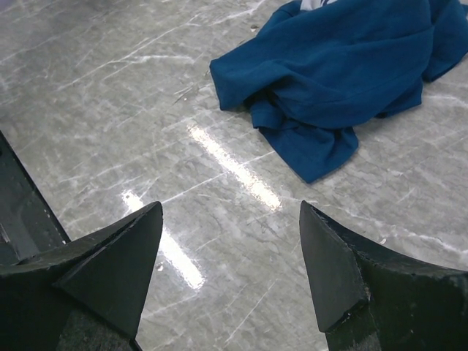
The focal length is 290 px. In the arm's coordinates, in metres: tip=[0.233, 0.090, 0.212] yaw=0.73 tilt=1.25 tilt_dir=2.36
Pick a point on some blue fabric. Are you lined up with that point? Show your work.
Blue fabric: at (338, 65)
Spot straight below the gripper: (270, 252)
Gap right in the picture ~ 0.093 m
Gap up in the picture ~ 0.194 m
Picture right, in the arm's axes = (cos(yaw), sin(yaw)) = (cos(0.73), sin(0.73)) = (0.745, 0.667)
Picture up, in the arm's axes = (-sin(yaw), cos(yaw)) = (-0.667, 0.745)
Move = gap right * picture right + gap up * picture up = 0.093 * (0.745, 0.667) + 0.194 * (-0.667, 0.745) = (-0.060, 0.207) m
Target = tip + move = (0.233, 0.090) + (-0.060, 0.207) = (0.173, 0.297) m
Length of the move = sqrt((-0.060)**2 + 0.207**2) = 0.216 m
Lined up (within 0.02 m)? 0.216 >= 0.02, so no
